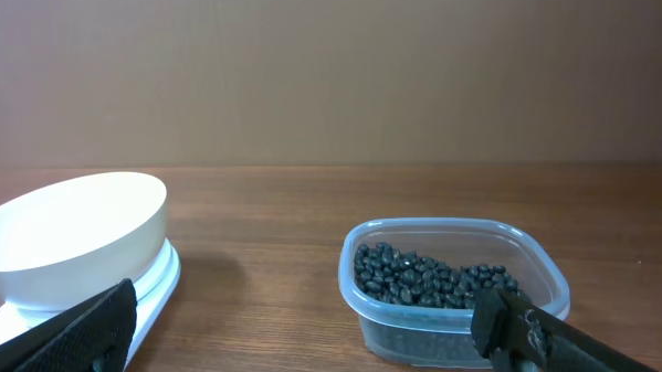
- Gripper-view vertical move to the scale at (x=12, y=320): down
- gripper approach distance the scale: 0.159 meters
- the scale left-right relation to gripper: left
- tool tip to the bowl at (x=72, y=238): 0.369 meters
